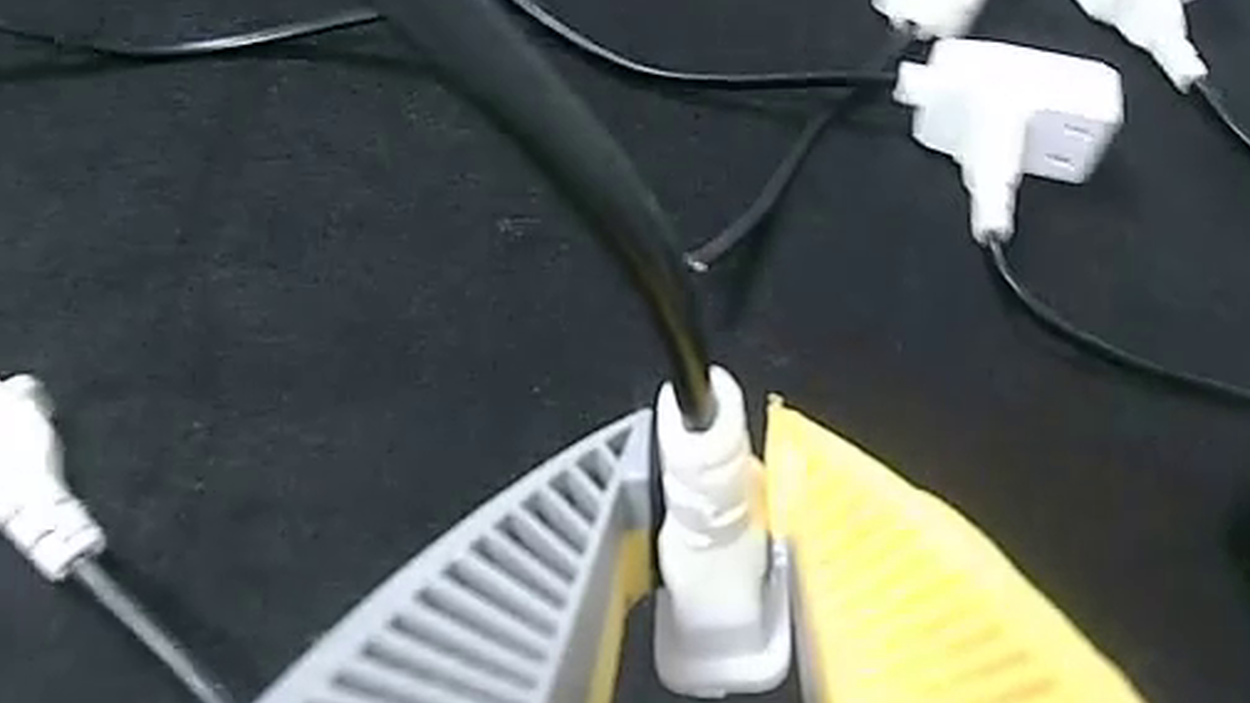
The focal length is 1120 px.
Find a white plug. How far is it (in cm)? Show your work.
Pixel: (1011, 110)
Endpoints: (948, 154), (1100, 65)
Size in pixels = √((1100 − 948)² + (154 − 65)²) = 176 px
True size ≈ 4.6 cm
Distance = focal length × true size / size in pixels = 1120 × 4.6 / 176 = 29.3 cm
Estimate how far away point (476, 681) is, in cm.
8.6
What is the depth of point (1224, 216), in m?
0.321
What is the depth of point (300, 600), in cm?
21.1
